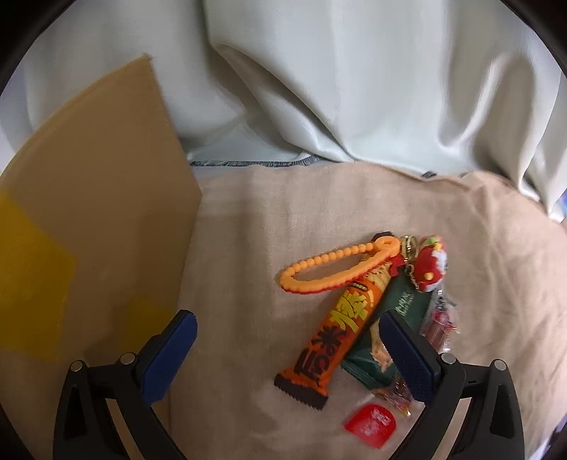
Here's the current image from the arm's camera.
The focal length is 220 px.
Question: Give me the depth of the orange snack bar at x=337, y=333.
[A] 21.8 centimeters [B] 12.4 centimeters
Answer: B

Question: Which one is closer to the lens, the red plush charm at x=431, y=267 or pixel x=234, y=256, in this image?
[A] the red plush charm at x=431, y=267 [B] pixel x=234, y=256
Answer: A

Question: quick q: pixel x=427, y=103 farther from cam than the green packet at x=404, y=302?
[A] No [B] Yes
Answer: B

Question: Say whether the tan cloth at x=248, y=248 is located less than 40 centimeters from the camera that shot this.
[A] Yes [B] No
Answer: A

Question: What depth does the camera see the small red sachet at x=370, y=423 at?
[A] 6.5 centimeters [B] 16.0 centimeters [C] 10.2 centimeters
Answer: C

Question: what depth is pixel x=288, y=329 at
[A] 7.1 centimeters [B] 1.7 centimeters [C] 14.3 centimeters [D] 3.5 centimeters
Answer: C

